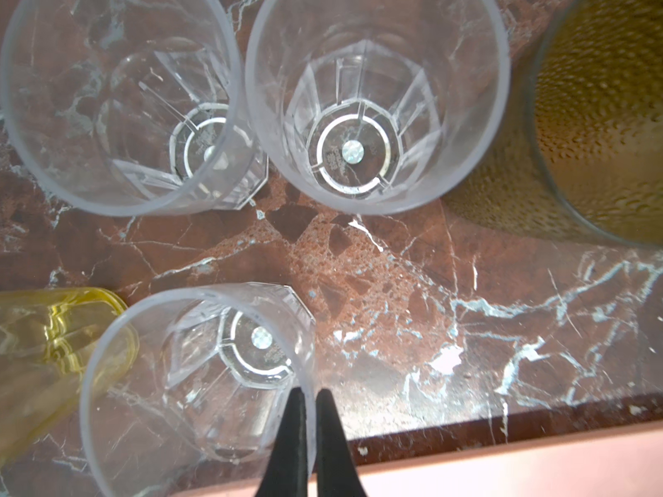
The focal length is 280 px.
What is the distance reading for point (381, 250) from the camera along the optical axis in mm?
182

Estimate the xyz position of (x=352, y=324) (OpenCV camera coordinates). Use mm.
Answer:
(13, 46, 183)

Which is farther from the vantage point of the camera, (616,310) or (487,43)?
(616,310)

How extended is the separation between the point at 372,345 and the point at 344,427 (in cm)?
5.4

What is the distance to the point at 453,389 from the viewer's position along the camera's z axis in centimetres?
18.4

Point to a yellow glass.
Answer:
(7, 344)

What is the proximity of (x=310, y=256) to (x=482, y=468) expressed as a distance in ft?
0.55

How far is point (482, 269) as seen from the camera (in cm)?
18.2

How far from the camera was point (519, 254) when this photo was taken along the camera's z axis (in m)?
0.18

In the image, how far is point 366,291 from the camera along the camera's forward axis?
18.2 centimetres

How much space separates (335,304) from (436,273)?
0.220ft

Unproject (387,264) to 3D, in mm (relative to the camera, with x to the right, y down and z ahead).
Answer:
(35, 10, 182)

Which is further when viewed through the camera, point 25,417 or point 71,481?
point 71,481

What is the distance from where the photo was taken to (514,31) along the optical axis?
179 millimetres

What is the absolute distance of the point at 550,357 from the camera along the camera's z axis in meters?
0.18

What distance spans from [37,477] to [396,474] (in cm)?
24.7

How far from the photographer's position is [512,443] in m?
0.18
